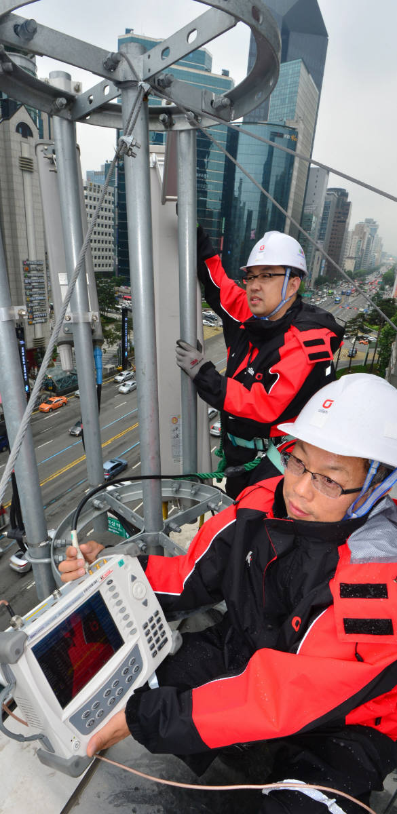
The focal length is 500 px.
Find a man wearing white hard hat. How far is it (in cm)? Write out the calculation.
Pixel: (262, 351)
Edges: (252, 480), (269, 233)
Size in the image = √((269 − 252)² + (480 − 233)²) = 248 px
Real size ≈ 84.7 cm
Depth = focal length × real size / size in the image = 500 × 84.7 / 248 = 170.8 cm
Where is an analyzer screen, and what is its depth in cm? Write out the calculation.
Pixel: (78, 648)
Edges: (52, 689), (106, 606)
Size in the image = √((106 − 52)² + (689 − 606)²) = 99 px
Real size ≈ 19.6 cm
Depth = focal length × real size / size in the image = 500 × 19.6 / 99 = 99.0 cm
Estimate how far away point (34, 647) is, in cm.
91.5
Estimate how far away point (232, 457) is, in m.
2.005
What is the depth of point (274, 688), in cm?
99.0
